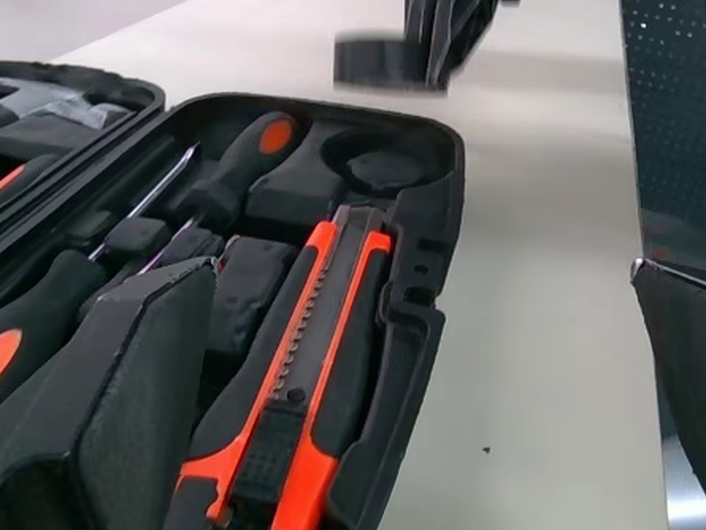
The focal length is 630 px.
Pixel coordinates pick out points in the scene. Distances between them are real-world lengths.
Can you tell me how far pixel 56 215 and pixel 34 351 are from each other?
6.2 cm

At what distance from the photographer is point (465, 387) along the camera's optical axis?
19.7 centimetres

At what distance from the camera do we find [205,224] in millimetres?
240

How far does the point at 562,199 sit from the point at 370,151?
94 mm

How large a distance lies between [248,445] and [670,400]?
102 mm

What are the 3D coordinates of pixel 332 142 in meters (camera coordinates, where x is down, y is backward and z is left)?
(-0.056, -0.287, 0.009)

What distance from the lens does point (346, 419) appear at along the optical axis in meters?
0.163

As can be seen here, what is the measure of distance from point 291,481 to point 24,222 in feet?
0.441

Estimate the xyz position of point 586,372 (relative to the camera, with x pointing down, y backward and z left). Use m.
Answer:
(0.035, -0.203, -0.076)

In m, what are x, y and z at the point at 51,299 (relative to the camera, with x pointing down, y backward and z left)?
(0.010, -0.193, 0.091)

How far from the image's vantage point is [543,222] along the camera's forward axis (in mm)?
277

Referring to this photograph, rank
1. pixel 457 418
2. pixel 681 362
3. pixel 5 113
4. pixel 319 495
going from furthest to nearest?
pixel 5 113, pixel 457 418, pixel 319 495, pixel 681 362

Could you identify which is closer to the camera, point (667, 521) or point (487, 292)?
point (667, 521)

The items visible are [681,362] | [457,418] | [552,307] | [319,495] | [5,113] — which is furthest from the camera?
[5,113]

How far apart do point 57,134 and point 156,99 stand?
5.0cm

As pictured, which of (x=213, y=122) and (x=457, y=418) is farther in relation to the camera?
(x=213, y=122)

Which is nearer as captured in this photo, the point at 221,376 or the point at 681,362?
the point at 681,362

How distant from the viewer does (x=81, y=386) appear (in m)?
0.066

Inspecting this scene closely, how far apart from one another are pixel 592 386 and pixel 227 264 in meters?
0.124

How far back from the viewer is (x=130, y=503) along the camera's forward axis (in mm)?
70

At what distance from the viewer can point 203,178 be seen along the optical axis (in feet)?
0.884

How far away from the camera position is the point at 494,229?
27.1 centimetres

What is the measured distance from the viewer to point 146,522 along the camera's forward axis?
0.075 metres
